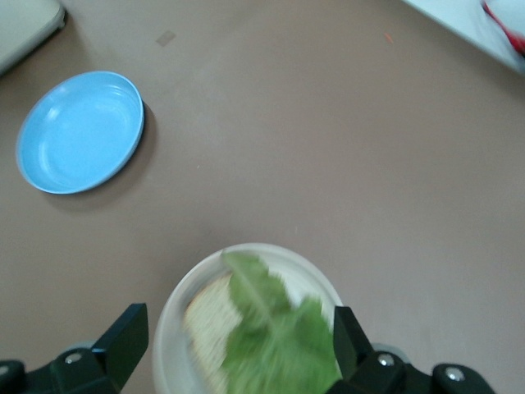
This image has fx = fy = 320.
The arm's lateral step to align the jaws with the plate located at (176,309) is 8.3 cm left.
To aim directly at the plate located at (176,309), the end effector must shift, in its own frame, down.
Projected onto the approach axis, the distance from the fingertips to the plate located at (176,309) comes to 17.3 cm.
